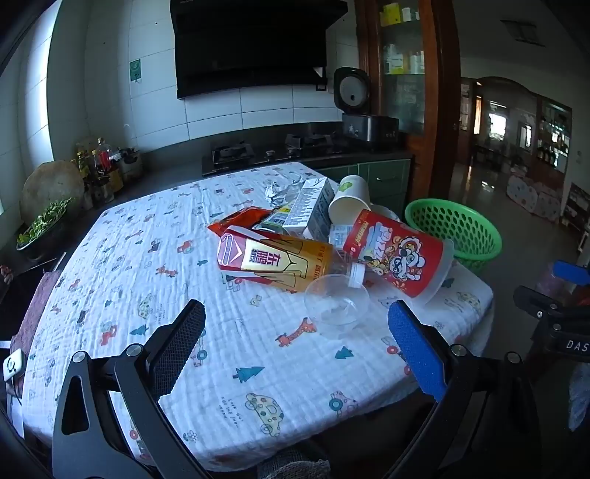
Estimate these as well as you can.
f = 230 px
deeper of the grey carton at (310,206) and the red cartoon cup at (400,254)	the grey carton
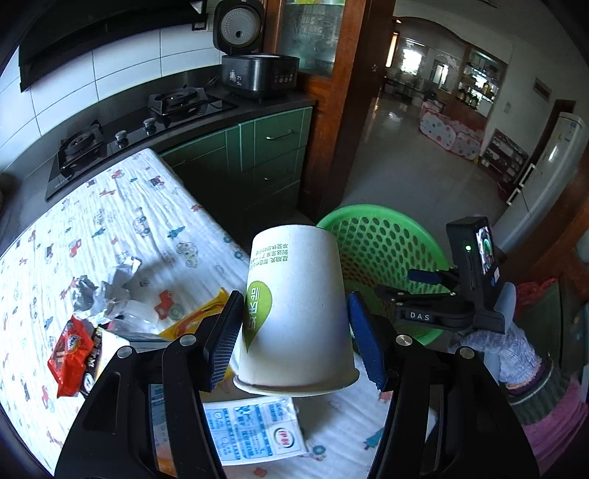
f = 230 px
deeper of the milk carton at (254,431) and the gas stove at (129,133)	the gas stove
